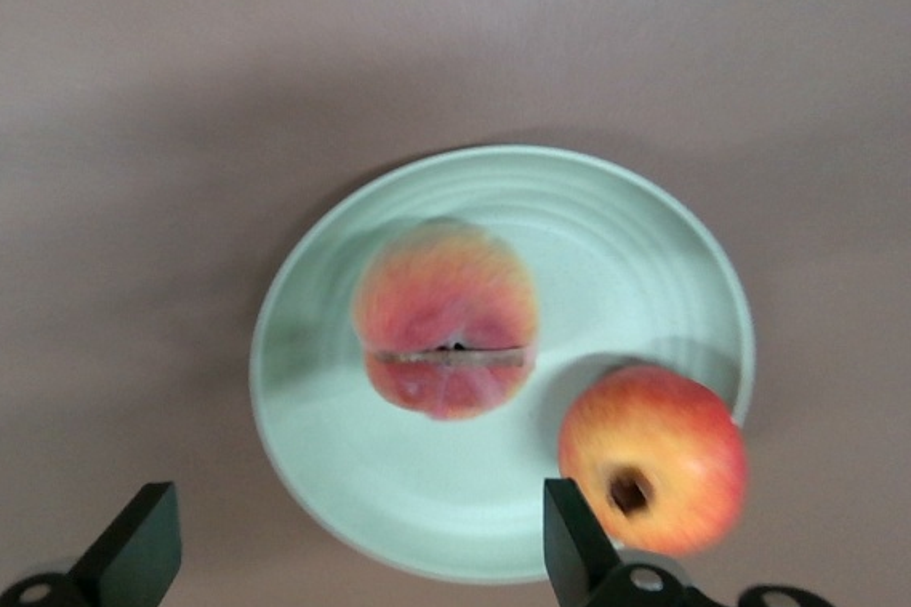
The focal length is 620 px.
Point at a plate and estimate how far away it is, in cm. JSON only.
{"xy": [436, 498], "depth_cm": 32.4}
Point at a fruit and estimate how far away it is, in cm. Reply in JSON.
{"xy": [649, 439], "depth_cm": 24.7}
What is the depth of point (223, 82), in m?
0.265
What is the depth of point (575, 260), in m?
0.282
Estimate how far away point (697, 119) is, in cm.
26.4
